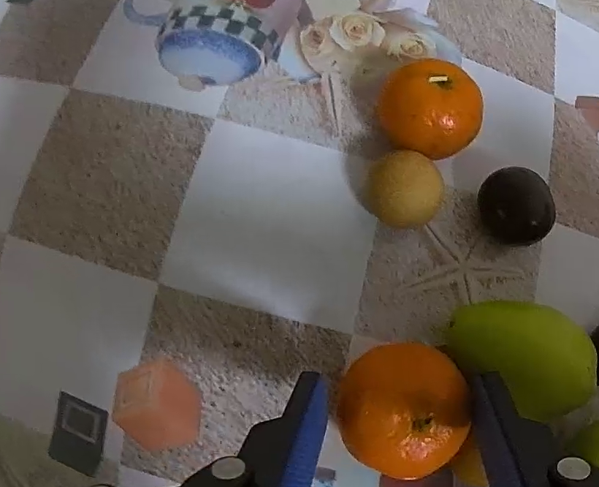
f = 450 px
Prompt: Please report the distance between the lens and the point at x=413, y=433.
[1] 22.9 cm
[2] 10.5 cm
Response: 2

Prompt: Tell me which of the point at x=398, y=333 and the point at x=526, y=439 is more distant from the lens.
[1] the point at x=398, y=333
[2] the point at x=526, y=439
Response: 1

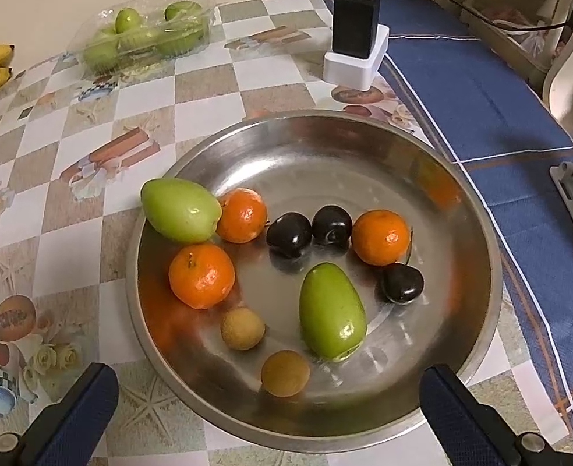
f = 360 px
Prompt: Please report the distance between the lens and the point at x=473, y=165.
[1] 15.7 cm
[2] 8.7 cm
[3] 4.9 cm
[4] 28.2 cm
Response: 4

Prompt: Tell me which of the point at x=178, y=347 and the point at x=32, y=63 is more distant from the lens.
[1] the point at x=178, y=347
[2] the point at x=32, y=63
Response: 2

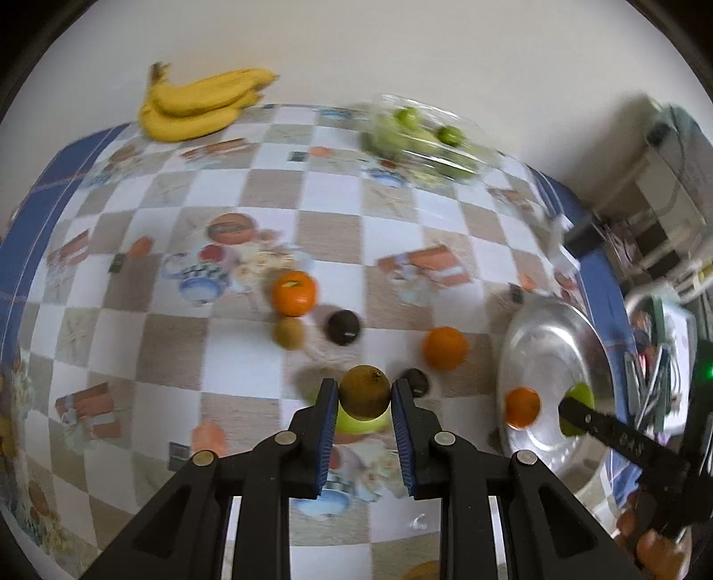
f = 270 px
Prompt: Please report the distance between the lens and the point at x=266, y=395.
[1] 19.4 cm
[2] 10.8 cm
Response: 1

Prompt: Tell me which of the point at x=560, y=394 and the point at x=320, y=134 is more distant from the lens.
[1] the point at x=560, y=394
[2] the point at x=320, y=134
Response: 2

